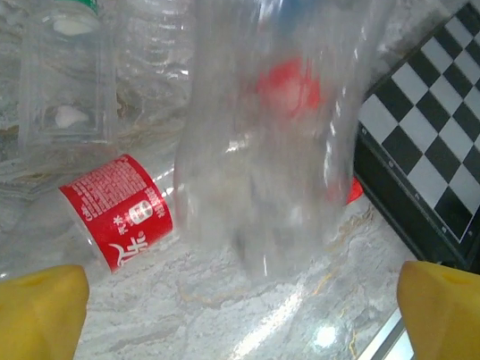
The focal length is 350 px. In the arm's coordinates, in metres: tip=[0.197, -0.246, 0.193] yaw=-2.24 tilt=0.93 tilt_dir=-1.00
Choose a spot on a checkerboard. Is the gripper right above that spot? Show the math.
Checkerboard: pixel (446, 142)
Going straight down, the gripper lands at: (139, 297)
Offset right in the image ≈ 0.297 m
Offset up in the image ≈ 0.155 m
Image right, in the arm's axes = (cos(yaw), sin(yaw)) = (cos(-2.24), sin(-2.24)) = (-0.620, -0.784)
Image up, in the arm's axes = (-sin(yaw), cos(yaw)) = (0.784, -0.620)
Move = offset right · image right + offset up · image up = 0.297 · (-0.620, -0.784) + 0.155 · (0.784, -0.620) = (-0.063, -0.329) m
Target = tip + move = (0.197, -0.246) + (-0.063, -0.329) = (0.134, -0.575) m
Distance to move = √((-0.063)² + (-0.329)²) = 0.335 m
Lined up (within 0.02 m)? 0.335 ≥ 0.02, so no
